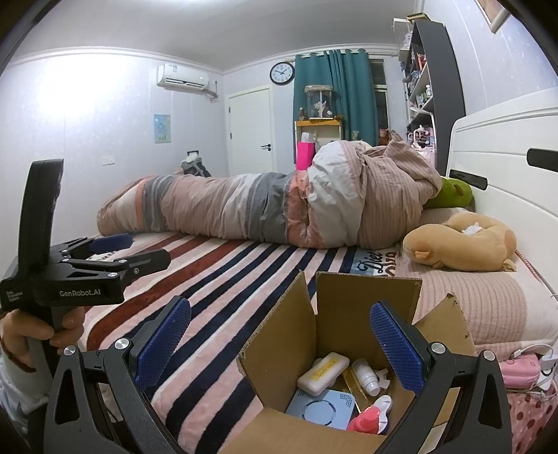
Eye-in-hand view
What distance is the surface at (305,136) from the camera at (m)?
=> 2.661
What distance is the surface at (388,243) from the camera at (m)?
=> 0.665
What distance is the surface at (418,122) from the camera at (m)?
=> 1.784
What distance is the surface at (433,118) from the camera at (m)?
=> 1.198
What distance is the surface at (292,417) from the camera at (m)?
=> 0.128
